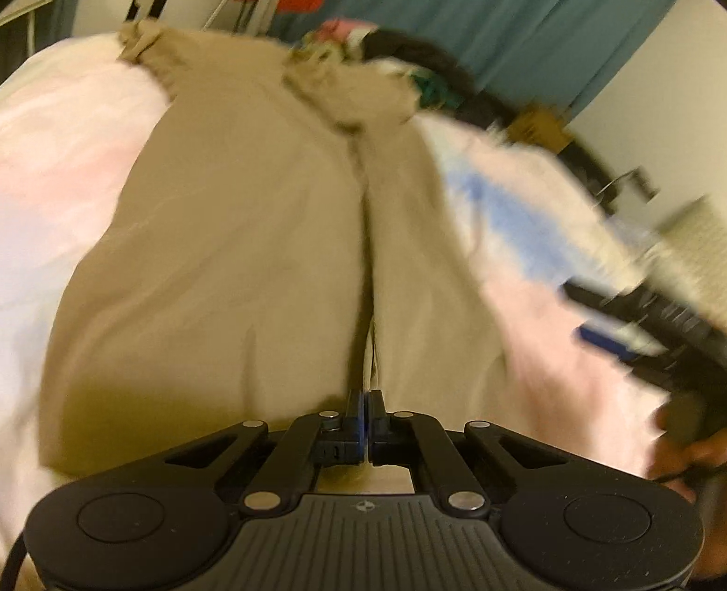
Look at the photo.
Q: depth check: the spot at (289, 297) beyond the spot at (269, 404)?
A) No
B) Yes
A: B)
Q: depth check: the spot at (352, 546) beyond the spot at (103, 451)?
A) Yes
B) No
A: B)
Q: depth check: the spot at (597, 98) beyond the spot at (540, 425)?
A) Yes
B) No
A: A)
